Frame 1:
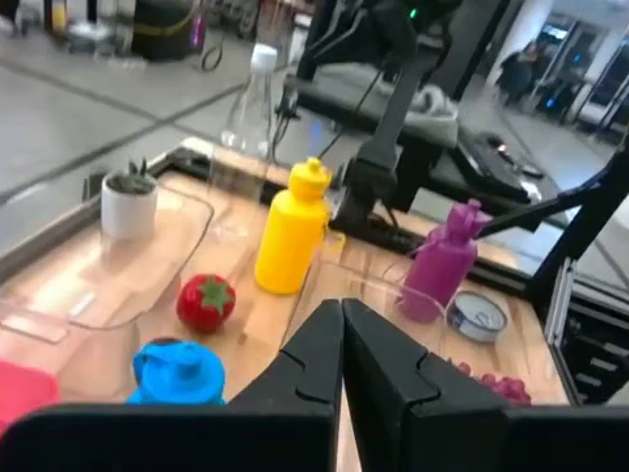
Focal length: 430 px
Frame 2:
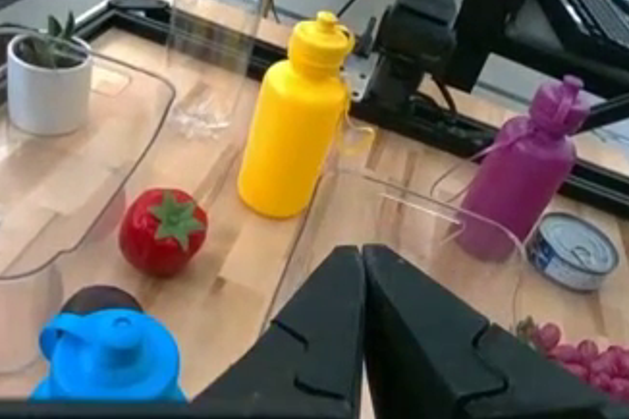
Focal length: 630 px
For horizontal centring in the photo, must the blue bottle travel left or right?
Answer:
right
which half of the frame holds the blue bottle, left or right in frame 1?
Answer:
left
